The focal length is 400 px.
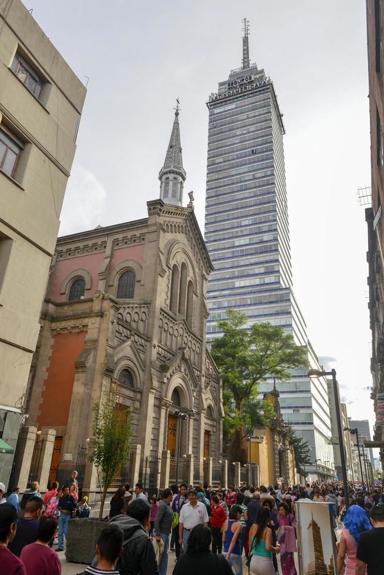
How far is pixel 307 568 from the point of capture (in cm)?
551

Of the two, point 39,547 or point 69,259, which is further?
point 69,259

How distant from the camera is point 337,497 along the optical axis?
2200 centimetres

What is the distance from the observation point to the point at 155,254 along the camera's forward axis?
25234 mm

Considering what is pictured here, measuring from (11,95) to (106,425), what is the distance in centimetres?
1088

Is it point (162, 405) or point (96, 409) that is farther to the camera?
point (162, 405)

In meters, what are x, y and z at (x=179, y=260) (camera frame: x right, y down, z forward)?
(-0.91, -1.97, 28.59)

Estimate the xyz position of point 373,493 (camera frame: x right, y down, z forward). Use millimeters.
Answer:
(10423, 11842, 22828)

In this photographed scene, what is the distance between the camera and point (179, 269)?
28469 millimetres

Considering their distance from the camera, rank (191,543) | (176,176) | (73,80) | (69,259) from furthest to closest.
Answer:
(176,176), (69,259), (73,80), (191,543)

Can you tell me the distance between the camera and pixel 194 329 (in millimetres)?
30156

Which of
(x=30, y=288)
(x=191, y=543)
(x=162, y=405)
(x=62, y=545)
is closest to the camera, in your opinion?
(x=191, y=543)

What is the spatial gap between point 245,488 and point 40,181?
14.8m

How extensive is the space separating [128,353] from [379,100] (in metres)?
15.8

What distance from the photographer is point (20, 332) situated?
12062 mm

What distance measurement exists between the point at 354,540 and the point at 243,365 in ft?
93.8

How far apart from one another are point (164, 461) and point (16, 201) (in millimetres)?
14903

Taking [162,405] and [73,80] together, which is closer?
[73,80]

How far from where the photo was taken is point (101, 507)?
10.2 m

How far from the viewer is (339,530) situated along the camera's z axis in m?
18.0

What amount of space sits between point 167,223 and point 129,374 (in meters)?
11.0

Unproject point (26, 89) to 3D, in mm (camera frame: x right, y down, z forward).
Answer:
(-5449, -6533, 13078)

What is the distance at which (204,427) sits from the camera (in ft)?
92.5
